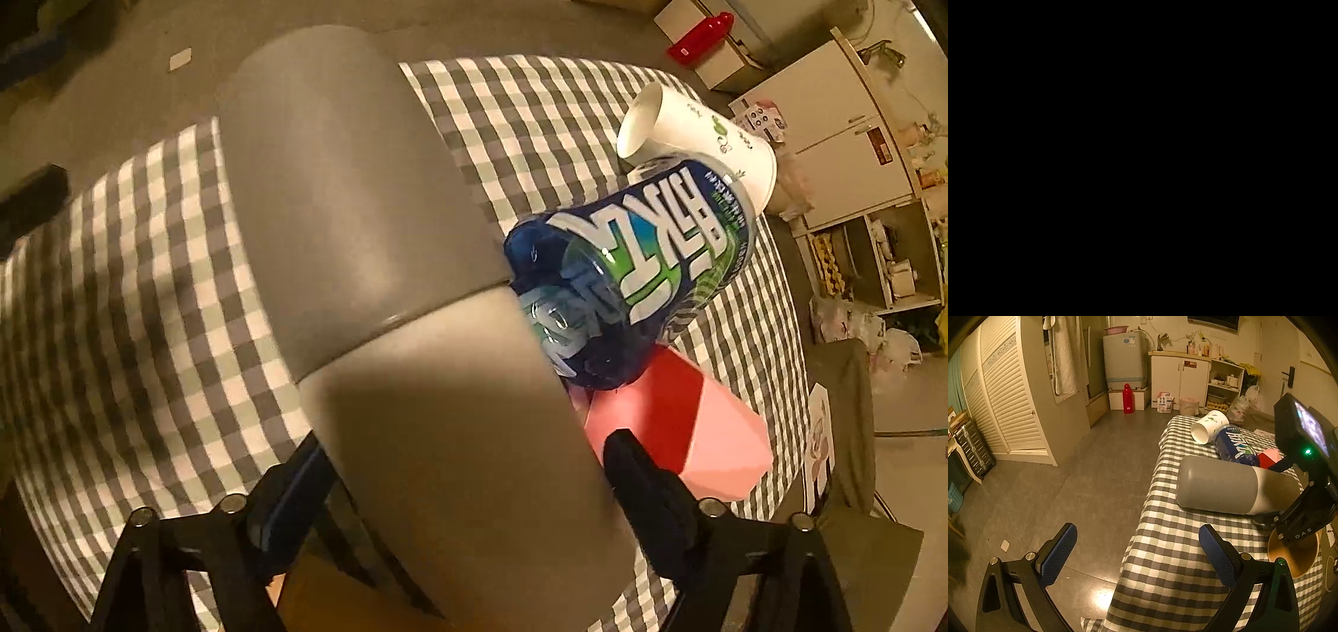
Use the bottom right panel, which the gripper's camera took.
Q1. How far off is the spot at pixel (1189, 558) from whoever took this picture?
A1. Looks like 15.1 centimetres.

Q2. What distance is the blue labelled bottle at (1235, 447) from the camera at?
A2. Roughly 20.2 centimetres.

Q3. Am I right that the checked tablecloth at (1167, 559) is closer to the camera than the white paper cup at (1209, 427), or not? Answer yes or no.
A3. yes

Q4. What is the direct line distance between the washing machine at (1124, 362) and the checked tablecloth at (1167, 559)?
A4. My estimate is 192.2 centimetres.

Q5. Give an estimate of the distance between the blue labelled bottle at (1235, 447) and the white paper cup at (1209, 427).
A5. It's about 9.2 centimetres.

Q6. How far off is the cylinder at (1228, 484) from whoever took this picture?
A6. Estimated at 15.0 centimetres.

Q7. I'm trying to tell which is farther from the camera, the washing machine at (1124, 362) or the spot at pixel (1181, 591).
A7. The washing machine at (1124, 362) sits farther back.

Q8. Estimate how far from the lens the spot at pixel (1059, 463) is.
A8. 108.6 centimetres from the camera.

